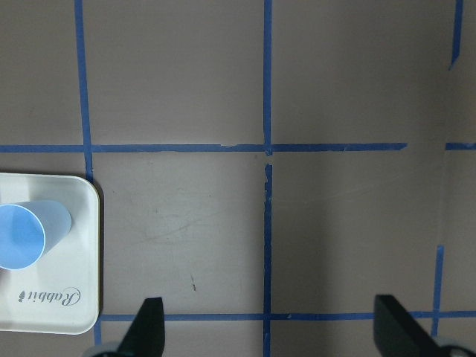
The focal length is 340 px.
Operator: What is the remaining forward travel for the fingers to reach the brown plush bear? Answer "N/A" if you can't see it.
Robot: N/A
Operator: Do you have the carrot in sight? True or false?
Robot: False.
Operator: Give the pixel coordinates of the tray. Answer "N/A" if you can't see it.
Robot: (82, 298)
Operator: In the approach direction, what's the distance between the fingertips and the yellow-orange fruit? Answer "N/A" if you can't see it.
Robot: N/A
